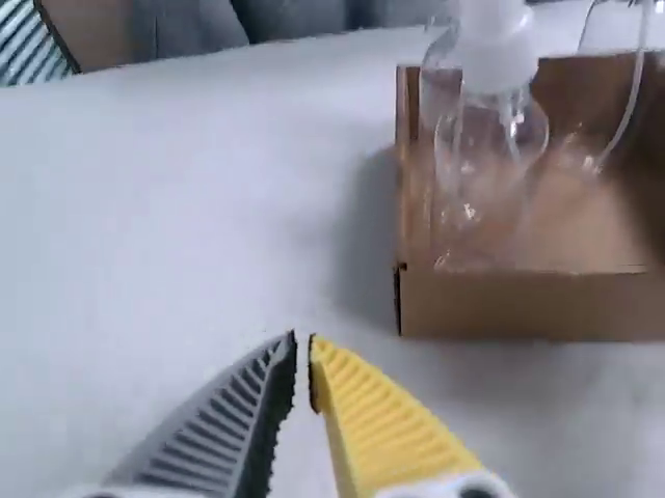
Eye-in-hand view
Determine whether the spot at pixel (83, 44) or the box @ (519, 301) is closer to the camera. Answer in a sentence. That would be the box @ (519, 301).
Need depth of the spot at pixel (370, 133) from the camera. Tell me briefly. 315 millimeters.
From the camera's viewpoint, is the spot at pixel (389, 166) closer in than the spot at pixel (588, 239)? Nope.
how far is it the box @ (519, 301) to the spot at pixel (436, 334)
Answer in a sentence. That's roughly 41 millimeters.
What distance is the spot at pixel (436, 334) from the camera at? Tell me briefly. About 216 millimeters from the camera.
